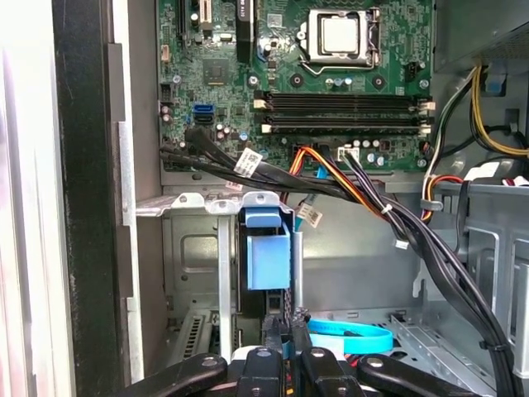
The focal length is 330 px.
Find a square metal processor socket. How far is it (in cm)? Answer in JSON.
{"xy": [339, 31], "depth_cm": 28.6}
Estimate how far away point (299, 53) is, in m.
0.289
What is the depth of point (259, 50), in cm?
28.3
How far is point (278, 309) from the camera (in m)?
0.167
